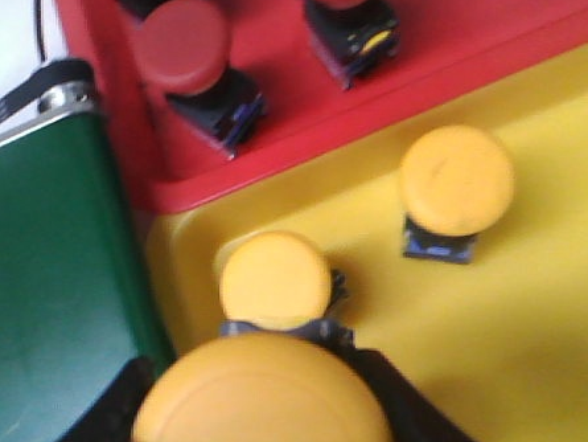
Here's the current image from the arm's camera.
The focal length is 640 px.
If I'm looking through this camera, how far away is the point at x=398, y=410?
A. 9.3 cm
B. 36.3 cm
C. 18.4 cm
A
If I'm looking through this camera, how far away is the point at x=395, y=309?
A. 19.0 cm
B. 28.7 cm
B
If I'm looking through this camera, how far away is the point at x=456, y=35?
A. 17.5 cm
B. 31.1 cm
C. 9.9 cm
B
If I'm looking through this camera, how far away is the point at x=373, y=102?
A. 50.2 cm
B. 27.8 cm
B
If I'm looking through this camera, how far away is the point at x=319, y=174?
A. 28.5 cm
B. 20.0 cm
A
If I'm looking through this camera, how far away is the point at x=441, y=355?
A. 28.0 cm
B. 40.4 cm
A
How far apart, point to point, are the point at x=456, y=35 and the point at x=441, y=355?
A. 27.6 cm
B. 14.8 cm
B
Work out how far the point at x=430, y=219 is from the camera's viewpoint.
A. 46.1 cm
B. 22.1 cm
C. 10.6 cm
B
